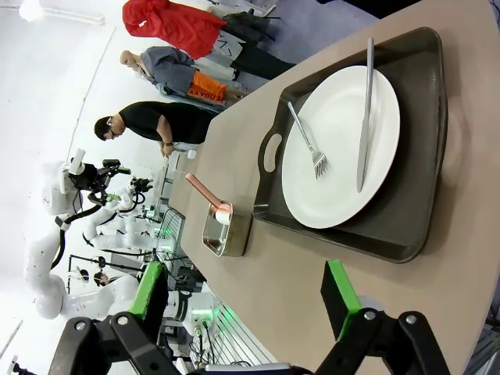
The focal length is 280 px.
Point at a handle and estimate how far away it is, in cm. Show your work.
Position in the image: (208, 195)
Edges: (186, 174), (219, 206)
Size in the image = √((219 - 186)² + (206 - 174)²) = 46 px
Real size ≈ 11.0 cm
Depth = focal length · real size / size in the image = 280 · 11.0 / 46 = 67.0 cm
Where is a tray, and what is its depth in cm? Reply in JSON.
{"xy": [389, 230], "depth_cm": 30.7}
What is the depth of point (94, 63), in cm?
395.3
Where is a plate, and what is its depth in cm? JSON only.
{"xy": [323, 202], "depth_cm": 41.6}
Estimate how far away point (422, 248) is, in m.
0.24
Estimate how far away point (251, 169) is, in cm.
71.8
